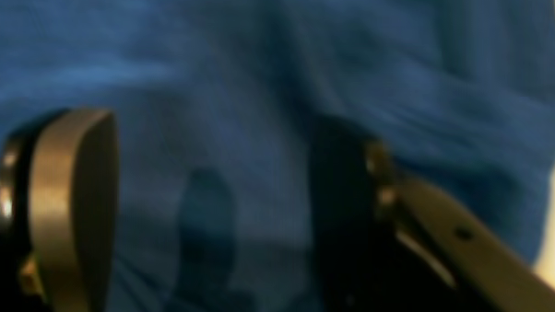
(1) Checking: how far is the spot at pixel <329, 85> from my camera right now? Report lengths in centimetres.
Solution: 16.9 centimetres
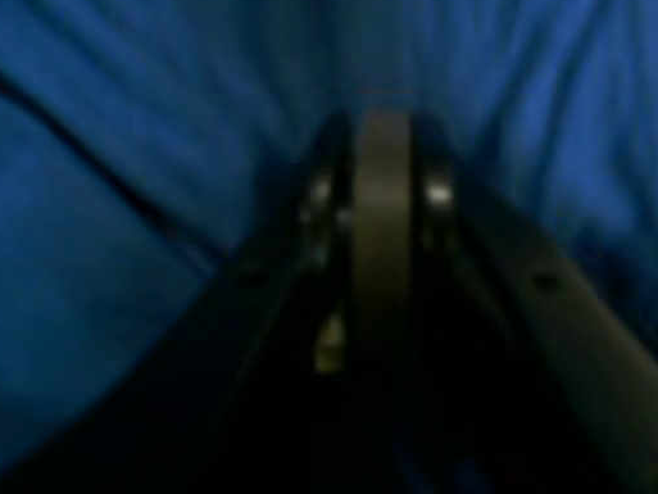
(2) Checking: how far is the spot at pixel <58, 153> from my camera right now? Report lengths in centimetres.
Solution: 12.0 centimetres
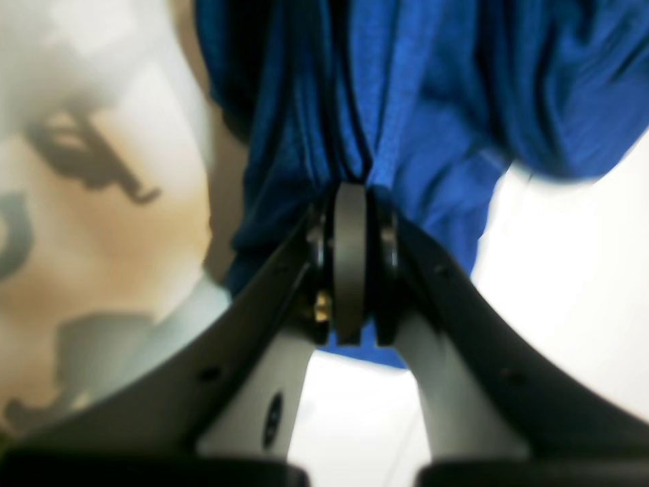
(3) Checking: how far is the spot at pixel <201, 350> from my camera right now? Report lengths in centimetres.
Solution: 6.4 centimetres
